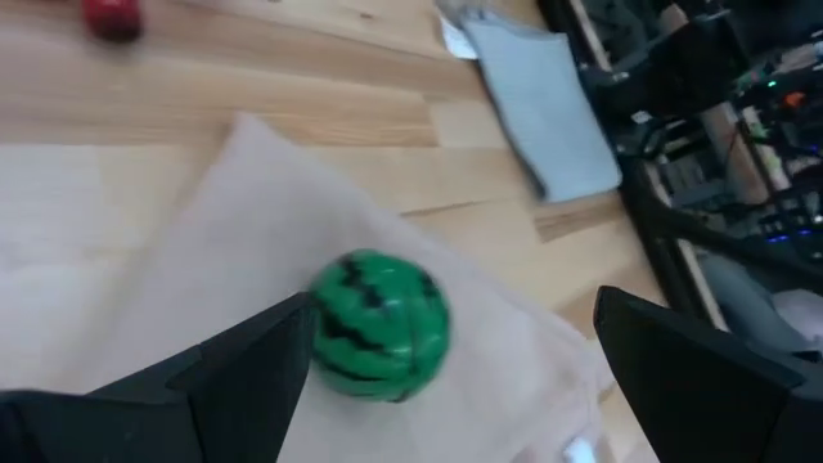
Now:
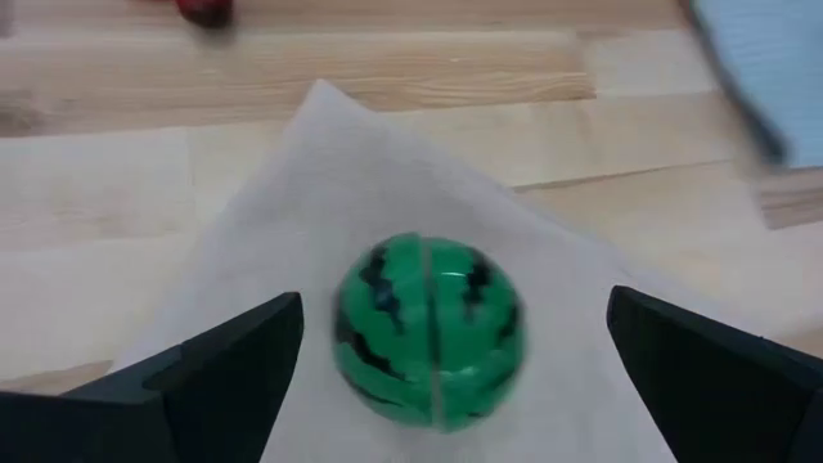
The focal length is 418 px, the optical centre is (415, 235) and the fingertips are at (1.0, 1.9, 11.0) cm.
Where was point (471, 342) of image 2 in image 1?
[434, 327]
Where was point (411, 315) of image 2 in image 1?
[396, 311]
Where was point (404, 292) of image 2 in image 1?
[388, 294]
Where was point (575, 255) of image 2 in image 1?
[447, 265]
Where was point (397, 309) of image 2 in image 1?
[384, 306]
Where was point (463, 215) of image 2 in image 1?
[370, 236]
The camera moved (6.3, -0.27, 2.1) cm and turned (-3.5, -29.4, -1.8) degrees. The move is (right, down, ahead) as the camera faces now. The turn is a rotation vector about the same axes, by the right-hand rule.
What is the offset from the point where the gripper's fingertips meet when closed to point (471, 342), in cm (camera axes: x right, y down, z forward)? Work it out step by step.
In image 1: (434, 327)
Lens distortion: small
With the camera's turn undone = (434, 327) rotated by (3.5, 29.4, 1.8) degrees = (671, 318)
Parallax in x = 671 - 471 = 200 px
Pixels from centre = 671 - 415 = 256 px
Depth = (focal length * move right - pixels from centre * move ahead) / parallax = (418 * 6.3 - 256 * 2.1) / 200 = (2633.4 - 537.6) / 200 = 2095.8 / 200 = 10.5 cm
Right of the camera = (x - centre x) * depth / focal length = (471 - 415) * 10.5 / 418 = 1.4 cm
Down from the camera = (y - centre y) * depth / focal length = (342 - 235) * 10.5 / 418 = 2.7 cm
Offset = (right, down, depth) - fingertips = (1.4, 2.7, 10.5) - (1.0, 1.9, 11.0) = (0.4, 0.8, -0.5) cm
Is that point where the fingertips would close? yes
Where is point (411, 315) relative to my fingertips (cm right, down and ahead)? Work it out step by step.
In image 1: (396, 311)
Lens distortion: small
With the camera's turn undone = (396, 311) rotated by (3.5, 29.4, 1.8) degrees = (623, 295)
Parallax in x = 623 - 411 = 212 px
Pixels from centre = 623 - 415 = 208 px
Depth = (focal length * move right - pixels from centre * move ahead) / parallax = (418 * 6.3 - 208 * 2.1) / 212 = (2633.4 - 436.8) / 212 = 2196.6 / 212 = 10.4 cm
Right of the camera = (x - centre x) * depth / focal length = (411 - 415) * 10.4 / 418 = -0.1 cm
Down from the camera = (y - centre y) * depth / focal length = (315 - 235) * 10.4 / 418 = 2.0 cm
Offset = (right, down, depth) - fingertips = (-0.1, 2.0, 10.4) - (1.0, 1.9, 11.0) = (-1.1, 0.1, -0.6) cm
Is that point where the fingertips would close? yes
